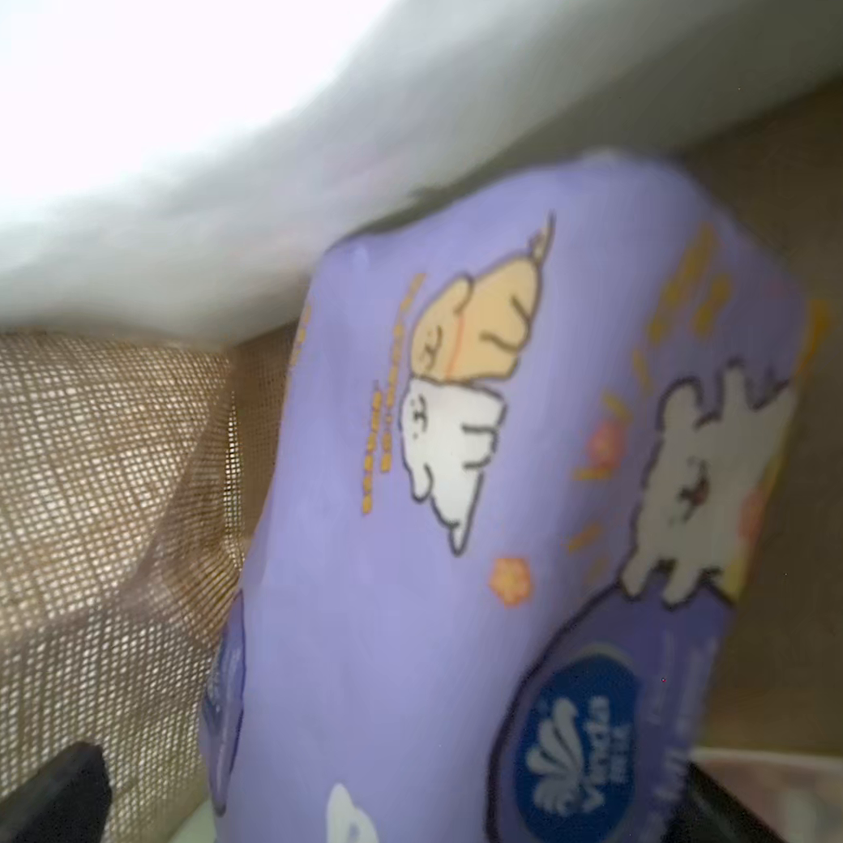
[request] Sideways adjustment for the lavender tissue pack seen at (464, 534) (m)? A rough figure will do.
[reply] Right 0.01 metres
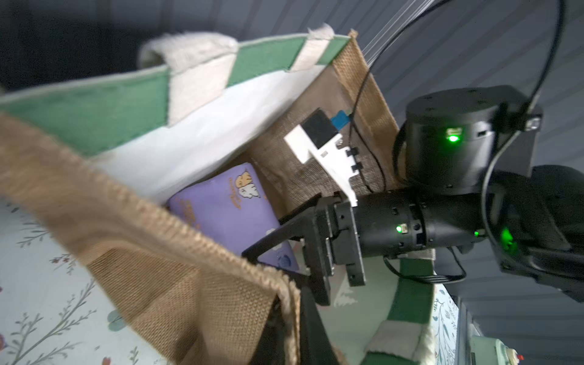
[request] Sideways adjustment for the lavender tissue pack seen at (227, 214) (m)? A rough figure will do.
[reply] Left 0.07 metres
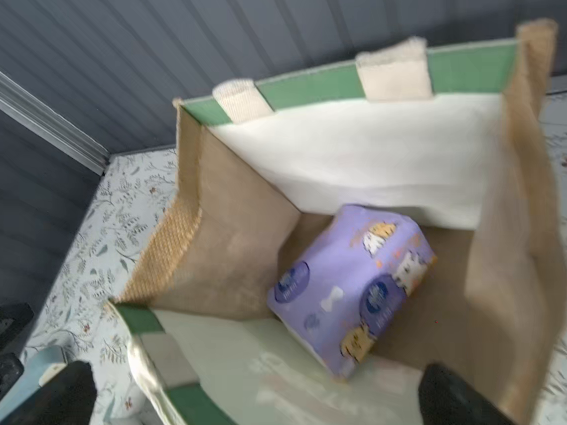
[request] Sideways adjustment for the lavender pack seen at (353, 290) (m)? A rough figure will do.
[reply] Right 0.08 metres
